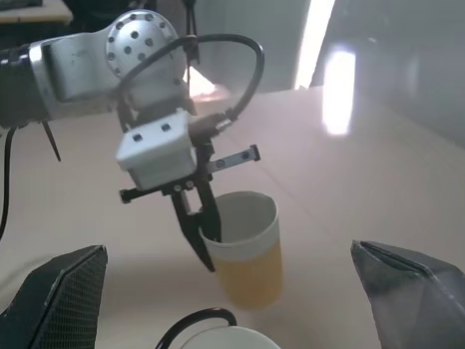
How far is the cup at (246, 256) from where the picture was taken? 30.2 centimeters
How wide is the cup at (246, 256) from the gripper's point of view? 5.7 centimeters
